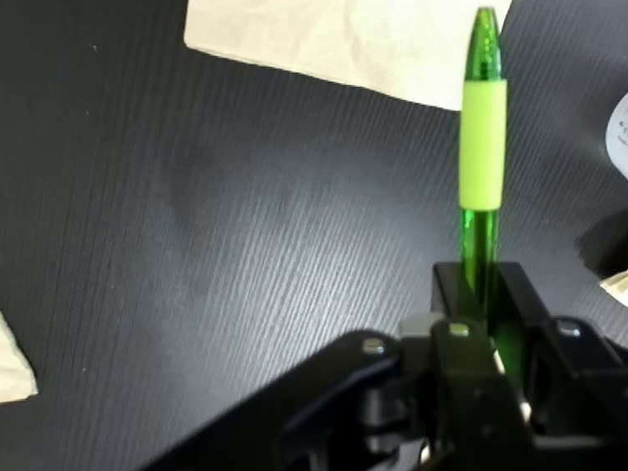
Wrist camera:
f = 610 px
### Measured from the camera, is point (551, 391) farther than point (118, 39)? Reply YES or NO.
NO

### Tell me how far into the scene point (400, 9) sits, measured from the camera.
approximately 0.331 m

### Which is the more distant of point (47, 255) and point (481, 63)?
point (47, 255)

